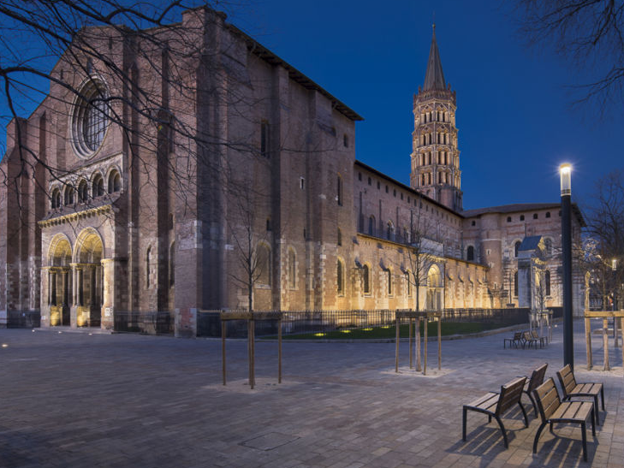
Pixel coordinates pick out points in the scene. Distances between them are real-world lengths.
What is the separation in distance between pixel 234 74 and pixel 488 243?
64.4 m

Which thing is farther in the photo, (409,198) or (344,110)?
(409,198)

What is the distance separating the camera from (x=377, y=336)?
22482 mm

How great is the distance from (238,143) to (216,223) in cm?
2199

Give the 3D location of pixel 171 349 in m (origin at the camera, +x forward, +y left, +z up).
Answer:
(19.09, 5.36, -4.46)

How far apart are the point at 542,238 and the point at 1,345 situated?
32.0 m

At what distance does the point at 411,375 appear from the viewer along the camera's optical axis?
11170 millimetres

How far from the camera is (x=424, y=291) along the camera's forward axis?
47419 millimetres

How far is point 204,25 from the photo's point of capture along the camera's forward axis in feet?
17.5

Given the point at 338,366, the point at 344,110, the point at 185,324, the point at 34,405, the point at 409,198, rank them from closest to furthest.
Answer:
the point at 34,405 → the point at 338,366 → the point at 185,324 → the point at 344,110 → the point at 409,198

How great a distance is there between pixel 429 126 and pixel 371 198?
36.9m

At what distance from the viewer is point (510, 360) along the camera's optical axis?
13.9m

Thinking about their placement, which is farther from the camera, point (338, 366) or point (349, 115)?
point (349, 115)

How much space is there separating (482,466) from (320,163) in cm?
2968

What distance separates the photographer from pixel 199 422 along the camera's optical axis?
7.39 metres

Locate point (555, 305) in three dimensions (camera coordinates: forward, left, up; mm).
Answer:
(51342, -27623, -8078)

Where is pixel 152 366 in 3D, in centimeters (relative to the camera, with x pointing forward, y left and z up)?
(1395, 442, -373)

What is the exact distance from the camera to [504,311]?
102ft

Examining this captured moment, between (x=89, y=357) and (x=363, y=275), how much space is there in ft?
82.9

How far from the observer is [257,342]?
2159 cm

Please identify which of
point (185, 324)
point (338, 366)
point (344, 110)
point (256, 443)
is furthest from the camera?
point (344, 110)

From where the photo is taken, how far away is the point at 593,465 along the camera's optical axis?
5.05m

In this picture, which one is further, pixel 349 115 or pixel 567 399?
pixel 349 115
